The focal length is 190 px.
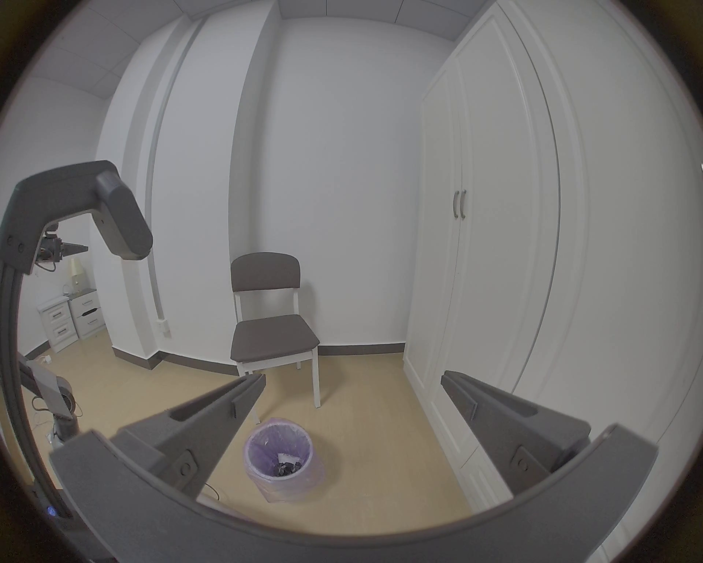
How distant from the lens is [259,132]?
0.978 meters

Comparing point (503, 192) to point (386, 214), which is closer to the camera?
point (503, 192)

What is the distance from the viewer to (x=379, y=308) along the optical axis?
1.347m

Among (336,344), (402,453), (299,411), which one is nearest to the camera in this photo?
(402,453)

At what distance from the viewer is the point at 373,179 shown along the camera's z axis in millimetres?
1127

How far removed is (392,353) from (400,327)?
234 mm

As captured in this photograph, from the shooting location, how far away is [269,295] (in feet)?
4.110

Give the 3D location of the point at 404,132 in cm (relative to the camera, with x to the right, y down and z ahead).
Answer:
(36.5, -101.5, 105.5)

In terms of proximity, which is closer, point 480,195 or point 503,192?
point 503,192

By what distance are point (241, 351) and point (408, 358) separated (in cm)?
96.4

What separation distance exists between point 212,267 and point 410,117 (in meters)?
1.595

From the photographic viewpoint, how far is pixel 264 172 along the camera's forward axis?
1.055m

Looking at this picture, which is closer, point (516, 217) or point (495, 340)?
point (516, 217)

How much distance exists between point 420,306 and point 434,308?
16.5 centimetres

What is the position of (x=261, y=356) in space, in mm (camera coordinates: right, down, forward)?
(-355, 295, 684)

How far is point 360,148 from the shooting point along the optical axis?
42.05 inches

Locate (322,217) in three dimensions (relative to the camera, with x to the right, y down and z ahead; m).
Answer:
(-0.182, -0.406, 1.163)

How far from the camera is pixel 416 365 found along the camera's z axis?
1021 mm

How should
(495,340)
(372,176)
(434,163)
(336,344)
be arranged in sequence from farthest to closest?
(336,344) → (372,176) → (434,163) → (495,340)

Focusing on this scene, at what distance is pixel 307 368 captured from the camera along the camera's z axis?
1.236 m

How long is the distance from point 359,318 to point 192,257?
114.6 cm

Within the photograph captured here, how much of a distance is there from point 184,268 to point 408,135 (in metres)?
1.661

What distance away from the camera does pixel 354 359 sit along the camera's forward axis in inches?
54.04
